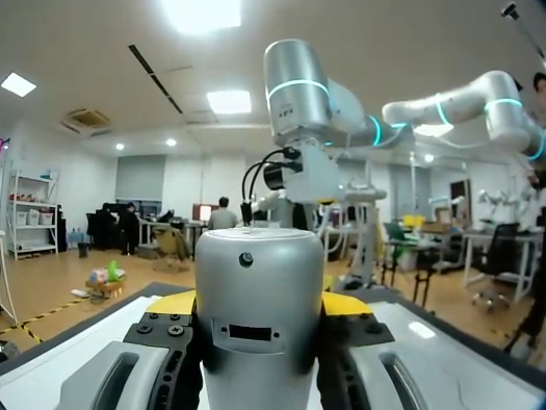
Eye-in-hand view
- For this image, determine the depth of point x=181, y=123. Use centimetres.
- Close to 356.5 cm.
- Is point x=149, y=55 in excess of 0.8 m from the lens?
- yes
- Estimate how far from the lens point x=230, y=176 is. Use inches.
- The camera is 191.9 in from point x=230, y=176.
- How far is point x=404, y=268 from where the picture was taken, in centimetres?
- It's 334.0 cm away.
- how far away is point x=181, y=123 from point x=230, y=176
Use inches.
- It's about 67.1 in.
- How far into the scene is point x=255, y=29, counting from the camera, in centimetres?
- Estimated at 156.3 cm.
